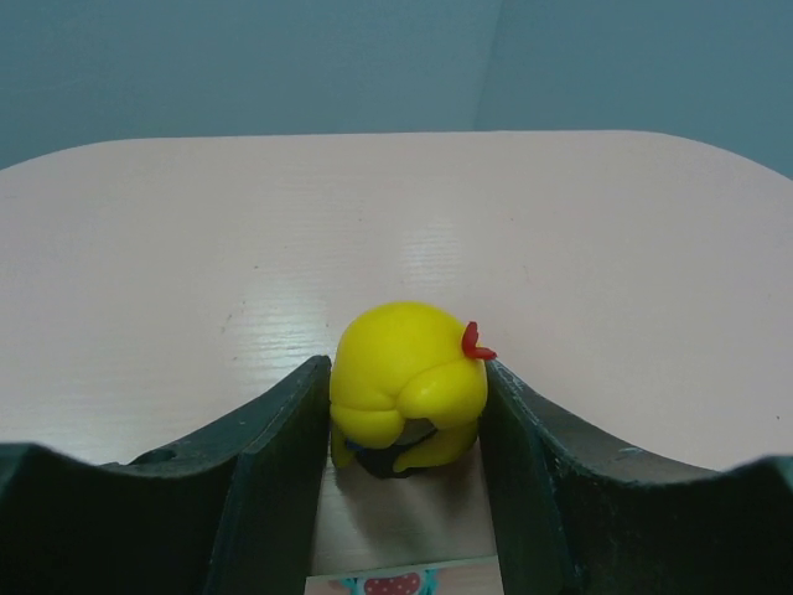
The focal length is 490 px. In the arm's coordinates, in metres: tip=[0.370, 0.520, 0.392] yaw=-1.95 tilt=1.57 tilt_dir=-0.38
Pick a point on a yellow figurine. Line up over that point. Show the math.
Yellow figurine: pixel (403, 365)
Where the gripper would land: (400, 376)
Error right in the picture ~ -0.002 m
Error up in the picture ~ -0.028 m (as if seen from straight overhead; perspective puts the point's pixel above the landing spot)
Picture right, in the arm's axes = (cos(yaw), sin(yaw)) = (cos(-1.95), sin(-1.95)) = (-0.370, -0.929)
Picture up, in the arm's axes = (-sin(yaw), cos(yaw)) = (0.929, -0.370)
Move = error right * picture right + error up * picture up = -0.002 * (-0.370, -0.929) + (-0.028) * (0.929, -0.370) = (-0.025, 0.012) m
Target = tip + move = (0.370, 0.520) + (-0.025, 0.012) = (0.345, 0.532) m
Distance to move = sqrt((-0.025)**2 + 0.012**2) = 0.028 m
Lined up to begin with (within 0.02 m)? 0.028 >= 0.02, so no
